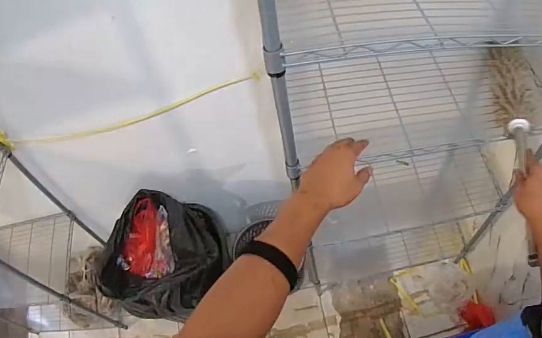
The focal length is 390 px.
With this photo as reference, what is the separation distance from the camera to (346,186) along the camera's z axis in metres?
0.505

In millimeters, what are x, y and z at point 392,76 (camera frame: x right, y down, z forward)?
(249, -196, 766)

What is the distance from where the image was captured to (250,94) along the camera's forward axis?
3.488ft

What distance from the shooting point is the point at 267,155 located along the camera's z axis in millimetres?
1215

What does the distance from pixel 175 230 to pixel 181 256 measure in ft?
0.248

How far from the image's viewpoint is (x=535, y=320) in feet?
1.276

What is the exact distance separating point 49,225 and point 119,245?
480 mm

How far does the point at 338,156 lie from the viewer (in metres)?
0.530

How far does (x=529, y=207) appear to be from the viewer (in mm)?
458

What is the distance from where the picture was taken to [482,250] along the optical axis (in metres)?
1.234

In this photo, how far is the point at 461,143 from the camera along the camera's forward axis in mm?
649

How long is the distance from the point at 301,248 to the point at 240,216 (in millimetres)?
1039

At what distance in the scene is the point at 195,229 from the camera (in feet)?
3.334

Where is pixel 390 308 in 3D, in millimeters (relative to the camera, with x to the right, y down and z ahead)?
(443, 539, 1362)

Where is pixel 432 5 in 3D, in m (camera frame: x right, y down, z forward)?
(0.228, -0.249, 0.503)

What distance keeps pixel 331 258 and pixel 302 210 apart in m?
1.084
